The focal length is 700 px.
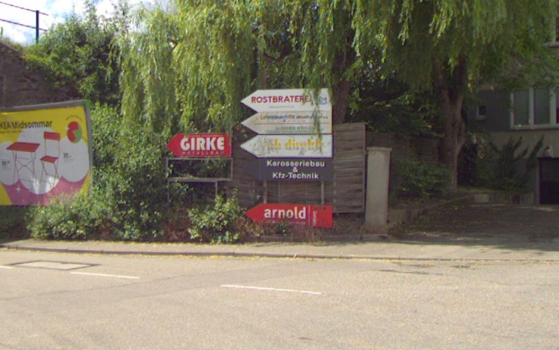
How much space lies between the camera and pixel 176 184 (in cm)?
1565

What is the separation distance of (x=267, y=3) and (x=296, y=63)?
1450mm

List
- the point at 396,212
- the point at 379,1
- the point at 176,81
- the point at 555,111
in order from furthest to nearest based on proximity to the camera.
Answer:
the point at 555,111, the point at 176,81, the point at 396,212, the point at 379,1

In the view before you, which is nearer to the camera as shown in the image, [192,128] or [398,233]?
[398,233]

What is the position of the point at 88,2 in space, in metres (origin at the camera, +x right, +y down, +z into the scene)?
(-5.82, -5.09, 20.83)

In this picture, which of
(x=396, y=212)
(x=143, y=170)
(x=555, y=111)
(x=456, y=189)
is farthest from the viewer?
(x=555, y=111)

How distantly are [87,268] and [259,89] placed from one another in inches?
225

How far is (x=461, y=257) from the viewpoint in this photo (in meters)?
12.8

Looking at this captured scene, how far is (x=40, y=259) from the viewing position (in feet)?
42.2

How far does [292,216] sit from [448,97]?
12.7 metres

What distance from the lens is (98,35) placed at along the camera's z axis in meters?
20.3

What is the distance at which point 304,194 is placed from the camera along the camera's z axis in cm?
1536

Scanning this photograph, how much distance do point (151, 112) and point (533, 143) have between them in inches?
808

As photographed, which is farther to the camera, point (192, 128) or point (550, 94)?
point (550, 94)

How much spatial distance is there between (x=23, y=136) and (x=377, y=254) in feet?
33.1

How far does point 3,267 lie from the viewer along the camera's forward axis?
11.5 m

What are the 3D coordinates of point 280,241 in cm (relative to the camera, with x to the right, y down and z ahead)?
(-2, 128, 1453)

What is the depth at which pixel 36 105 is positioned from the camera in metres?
17.6

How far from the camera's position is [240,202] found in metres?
15.6

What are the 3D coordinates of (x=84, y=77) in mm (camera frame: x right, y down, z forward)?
(-5797, -2812, 20330)

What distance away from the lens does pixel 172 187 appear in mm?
15937

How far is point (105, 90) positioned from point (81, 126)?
11.4 feet

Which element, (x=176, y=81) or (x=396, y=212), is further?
(x=176, y=81)
